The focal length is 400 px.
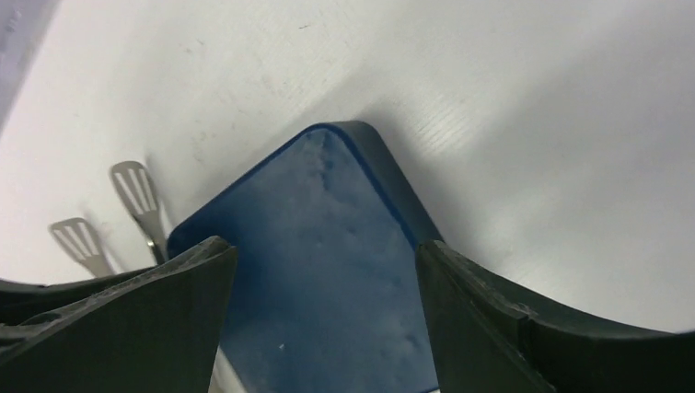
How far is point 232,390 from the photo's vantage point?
41.0 cm

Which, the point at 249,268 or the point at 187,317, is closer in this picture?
the point at 187,317

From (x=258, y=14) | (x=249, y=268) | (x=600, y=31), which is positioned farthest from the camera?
(x=258, y=14)

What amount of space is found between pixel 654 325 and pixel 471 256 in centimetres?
11.4

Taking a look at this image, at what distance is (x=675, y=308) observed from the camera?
24.7cm

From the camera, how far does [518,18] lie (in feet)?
0.83

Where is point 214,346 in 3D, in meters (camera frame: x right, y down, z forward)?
(-0.043, 0.048, 0.127)

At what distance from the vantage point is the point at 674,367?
4.5 cm

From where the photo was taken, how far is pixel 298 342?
0.28 meters

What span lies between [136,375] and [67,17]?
0.48 metres

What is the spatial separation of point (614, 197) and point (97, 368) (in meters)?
0.28

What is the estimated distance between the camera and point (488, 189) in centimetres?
27.7

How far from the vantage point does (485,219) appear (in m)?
0.28

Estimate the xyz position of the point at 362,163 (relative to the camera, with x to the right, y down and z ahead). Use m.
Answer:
(0.009, -0.020, 0.241)

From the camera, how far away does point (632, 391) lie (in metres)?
0.05

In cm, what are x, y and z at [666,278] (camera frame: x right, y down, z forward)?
(19.2, 4.9, 24.6)

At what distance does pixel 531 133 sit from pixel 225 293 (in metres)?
0.21

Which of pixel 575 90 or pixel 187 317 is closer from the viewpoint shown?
pixel 187 317

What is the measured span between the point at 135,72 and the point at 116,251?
204mm

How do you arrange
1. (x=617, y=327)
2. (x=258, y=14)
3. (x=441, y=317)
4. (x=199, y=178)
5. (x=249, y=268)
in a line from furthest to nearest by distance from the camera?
1. (x=199, y=178)
2. (x=258, y=14)
3. (x=249, y=268)
4. (x=441, y=317)
5. (x=617, y=327)

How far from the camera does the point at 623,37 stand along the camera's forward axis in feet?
0.77

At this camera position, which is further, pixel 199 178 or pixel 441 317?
pixel 199 178

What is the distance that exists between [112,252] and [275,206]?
29.1 centimetres
